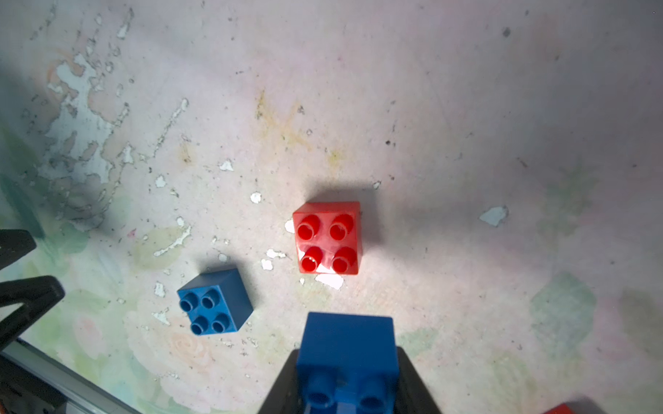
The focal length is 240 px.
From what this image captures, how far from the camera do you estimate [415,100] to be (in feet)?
0.39

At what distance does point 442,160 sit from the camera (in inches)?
4.77

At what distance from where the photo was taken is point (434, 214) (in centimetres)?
12.8

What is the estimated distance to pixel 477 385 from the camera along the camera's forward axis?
0.15m

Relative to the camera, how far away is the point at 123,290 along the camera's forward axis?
0.636ft

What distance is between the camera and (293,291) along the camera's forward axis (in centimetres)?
16.0

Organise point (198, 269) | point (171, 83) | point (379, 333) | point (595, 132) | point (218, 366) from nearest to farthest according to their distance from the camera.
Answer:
1. point (379, 333)
2. point (595, 132)
3. point (171, 83)
4. point (198, 269)
5. point (218, 366)

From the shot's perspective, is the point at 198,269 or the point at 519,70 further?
the point at 198,269

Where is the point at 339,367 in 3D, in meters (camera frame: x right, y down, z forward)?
(0.003, 0.046, 0.073)

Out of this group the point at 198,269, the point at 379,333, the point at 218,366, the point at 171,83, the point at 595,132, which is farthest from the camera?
the point at 218,366

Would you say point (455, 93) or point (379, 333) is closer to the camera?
point (379, 333)

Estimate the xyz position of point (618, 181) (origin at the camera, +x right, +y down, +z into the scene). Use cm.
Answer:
(13.1, -1.1, 10.7)

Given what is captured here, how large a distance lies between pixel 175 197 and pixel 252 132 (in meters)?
0.07

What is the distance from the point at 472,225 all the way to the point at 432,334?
6.8cm

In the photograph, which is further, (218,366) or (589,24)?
(218,366)

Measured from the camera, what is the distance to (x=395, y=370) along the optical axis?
0.07 metres

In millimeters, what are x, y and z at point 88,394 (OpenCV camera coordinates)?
(-240, 173, 245)

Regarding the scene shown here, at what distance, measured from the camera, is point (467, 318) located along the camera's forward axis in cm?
13.8

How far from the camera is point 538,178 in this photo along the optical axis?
0.372ft

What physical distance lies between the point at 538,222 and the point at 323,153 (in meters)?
0.11

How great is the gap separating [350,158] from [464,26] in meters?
0.07

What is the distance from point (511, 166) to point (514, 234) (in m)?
0.03

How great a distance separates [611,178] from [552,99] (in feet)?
0.14
